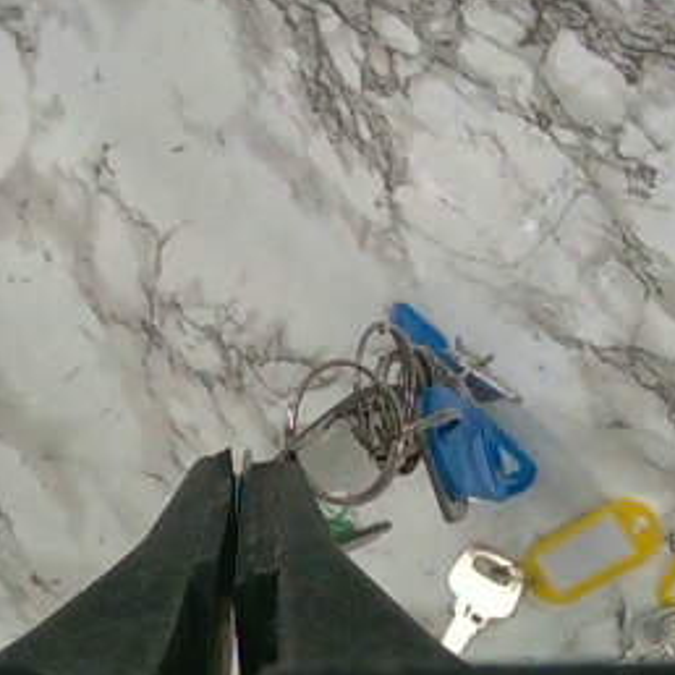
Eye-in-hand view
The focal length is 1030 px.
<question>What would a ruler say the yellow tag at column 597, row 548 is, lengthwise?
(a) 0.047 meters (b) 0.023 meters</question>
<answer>(a)</answer>
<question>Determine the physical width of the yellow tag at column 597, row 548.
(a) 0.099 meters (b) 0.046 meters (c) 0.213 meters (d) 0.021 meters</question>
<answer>(d)</answer>
